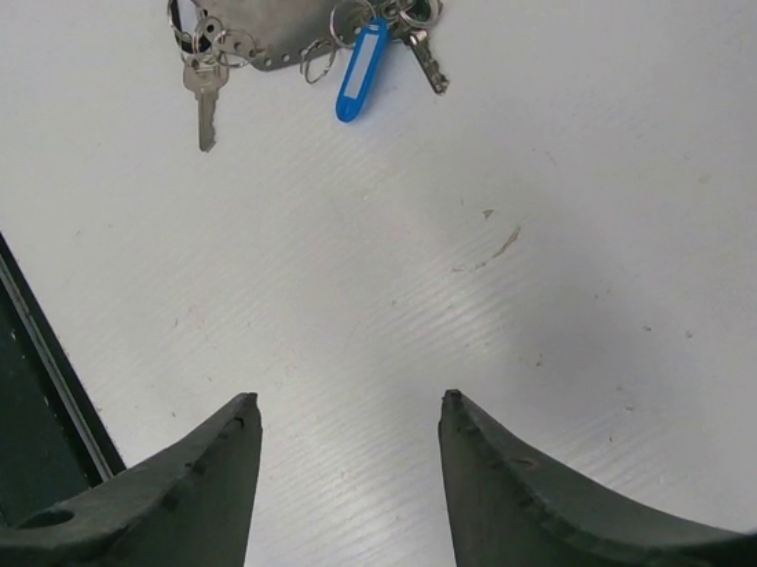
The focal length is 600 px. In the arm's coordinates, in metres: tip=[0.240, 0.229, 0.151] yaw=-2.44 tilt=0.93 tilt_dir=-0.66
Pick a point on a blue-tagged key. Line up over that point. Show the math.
Blue-tagged key: at (372, 44)
Going straight down, the gripper lands at: (431, 379)
Gap right in the picture ≈ -0.023 m
Gap up in the picture ≈ 0.157 m
Picture right, in the arm's axes = (cos(yaw), sin(yaw)) = (cos(-2.44), sin(-2.44)) = (-0.764, -0.645)
Picture up, in the arm's axes = (-sin(yaw), cos(yaw)) = (0.645, -0.764)
Move = gap right * picture right + gap up * picture up = -0.023 * (-0.764, -0.645) + 0.157 * (0.645, -0.764) = (0.119, -0.105) m
Target = tip + move = (0.240, 0.229) + (0.119, -0.105) = (0.359, 0.124) m
Distance to move = sqrt(0.119^2 + (-0.105)^2) = 0.159 m
Lined up to begin with (within 0.02 m)? 0.159 >= 0.02, so no
